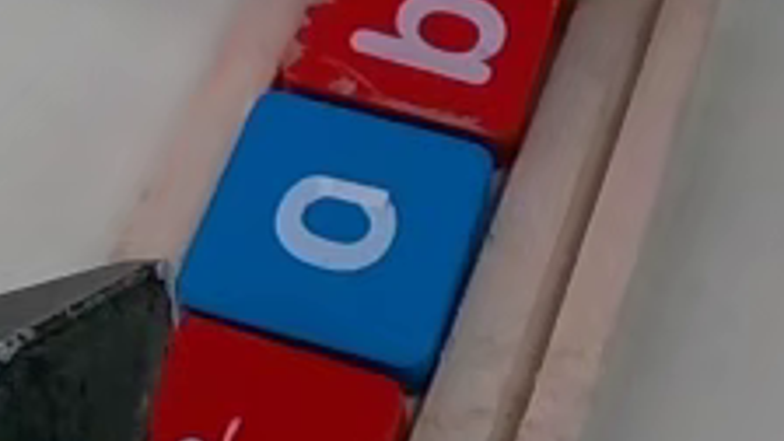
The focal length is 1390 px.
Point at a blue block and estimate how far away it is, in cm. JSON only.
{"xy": [334, 243], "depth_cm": 16.6}
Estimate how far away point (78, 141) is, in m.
0.183
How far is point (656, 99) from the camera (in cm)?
18.3
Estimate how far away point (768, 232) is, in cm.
18.1
